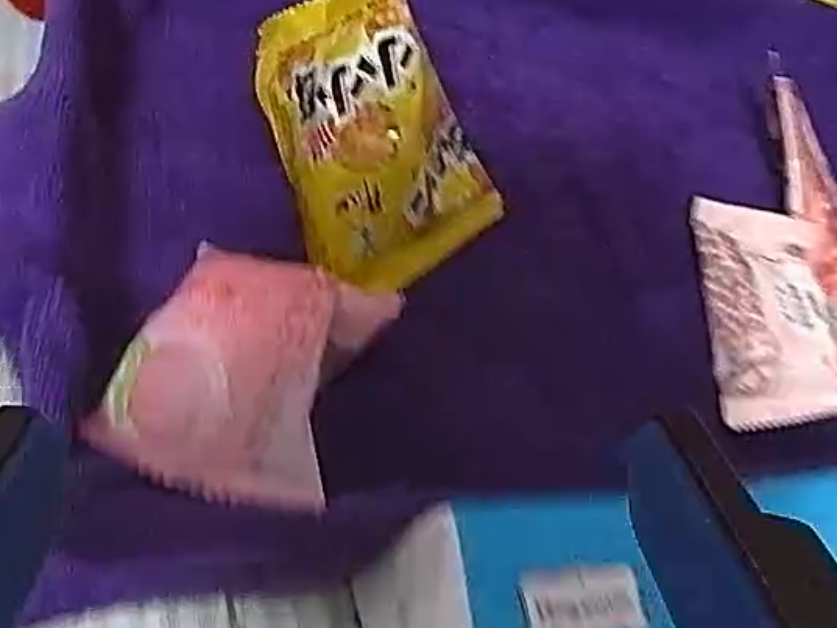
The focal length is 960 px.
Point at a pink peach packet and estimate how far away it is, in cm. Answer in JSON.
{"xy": [225, 371], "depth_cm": 20.3}
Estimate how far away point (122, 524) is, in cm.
17.2
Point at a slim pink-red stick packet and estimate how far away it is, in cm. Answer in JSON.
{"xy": [825, 231], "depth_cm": 30.9}
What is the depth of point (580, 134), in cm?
32.3
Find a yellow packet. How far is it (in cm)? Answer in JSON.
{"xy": [373, 130], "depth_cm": 24.1}
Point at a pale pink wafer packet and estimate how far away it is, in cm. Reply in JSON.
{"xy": [770, 332], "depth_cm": 27.8}
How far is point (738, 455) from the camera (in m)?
0.265
